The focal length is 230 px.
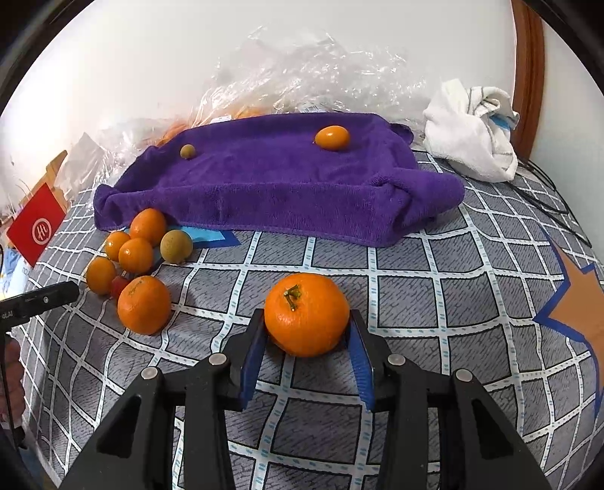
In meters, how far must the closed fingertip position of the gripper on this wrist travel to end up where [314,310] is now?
0.04

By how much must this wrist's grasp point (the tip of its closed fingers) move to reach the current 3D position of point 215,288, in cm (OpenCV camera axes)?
(-6.3, -1.5, 1.9)

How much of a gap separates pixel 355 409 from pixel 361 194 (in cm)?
12.6

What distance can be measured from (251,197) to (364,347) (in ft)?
0.43

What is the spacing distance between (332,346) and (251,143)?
30.4cm

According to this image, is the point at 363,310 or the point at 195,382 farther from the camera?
the point at 363,310

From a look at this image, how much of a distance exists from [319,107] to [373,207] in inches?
10.40

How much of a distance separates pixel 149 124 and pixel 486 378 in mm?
607

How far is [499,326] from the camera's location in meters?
0.10

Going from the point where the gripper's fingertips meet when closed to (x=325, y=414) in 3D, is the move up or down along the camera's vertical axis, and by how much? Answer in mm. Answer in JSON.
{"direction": "down", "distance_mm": 38}

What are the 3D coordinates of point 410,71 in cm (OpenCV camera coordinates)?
(18.4, -32.7, 28.0)

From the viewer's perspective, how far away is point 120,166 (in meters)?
0.32

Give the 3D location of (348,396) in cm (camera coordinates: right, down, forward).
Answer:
(2.1, 6.8, 9.7)

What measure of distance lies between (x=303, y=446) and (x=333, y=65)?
1.583ft

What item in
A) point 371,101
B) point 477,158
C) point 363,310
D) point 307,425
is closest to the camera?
point 307,425

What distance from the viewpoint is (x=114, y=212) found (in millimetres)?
205

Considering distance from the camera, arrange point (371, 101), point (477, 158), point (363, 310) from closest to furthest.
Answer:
point (363, 310) → point (477, 158) → point (371, 101)

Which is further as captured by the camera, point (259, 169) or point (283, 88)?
point (283, 88)

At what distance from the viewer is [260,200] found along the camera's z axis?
0.17 metres

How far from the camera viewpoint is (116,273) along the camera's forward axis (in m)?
0.16

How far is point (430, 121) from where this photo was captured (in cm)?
24.9

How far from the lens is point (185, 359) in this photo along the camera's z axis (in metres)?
0.12

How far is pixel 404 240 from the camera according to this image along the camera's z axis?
0.16 meters

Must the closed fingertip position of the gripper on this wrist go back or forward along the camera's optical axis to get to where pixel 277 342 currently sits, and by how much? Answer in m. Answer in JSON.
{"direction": "back", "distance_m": 0.029}

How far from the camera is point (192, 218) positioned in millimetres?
186

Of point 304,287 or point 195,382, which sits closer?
point 195,382

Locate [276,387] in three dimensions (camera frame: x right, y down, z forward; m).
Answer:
(-0.015, 0.066, 0.104)
